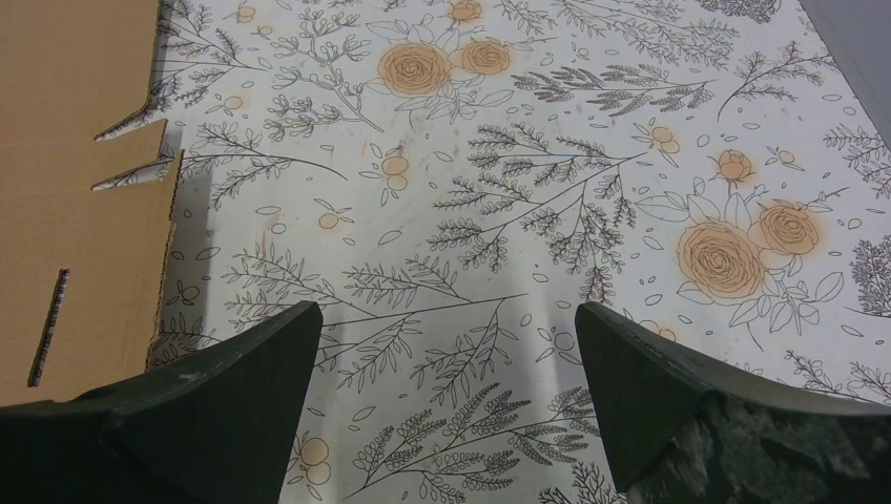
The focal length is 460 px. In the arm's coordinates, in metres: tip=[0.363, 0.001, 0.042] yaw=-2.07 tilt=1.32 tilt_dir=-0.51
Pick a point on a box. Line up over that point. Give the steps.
Box: at (84, 240)
Going straight down, the gripper lands at: (445, 345)
Offset right in the picture ~ -0.157 m
Offset up in the picture ~ 0.044 m
Picture right, in the arm's axes = (cos(yaw), sin(yaw)) = (cos(-2.07), sin(-2.07)) = (-0.479, -0.878)
Picture up, in the arm's axes = (-sin(yaw), cos(yaw)) = (0.878, -0.479)
Move = offset right * picture right + offset up * picture up = -0.157 * (-0.479, -0.878) + 0.044 * (0.878, -0.479) = (0.114, 0.117) m
New position = tip + move = (0.363, 0.001) + (0.114, 0.117) = (0.477, 0.118) m
Length of the move = sqrt(0.114**2 + 0.117**2) = 0.163 m
Lined up before the move (within 0.02 m)? 0.163 >= 0.02, so no
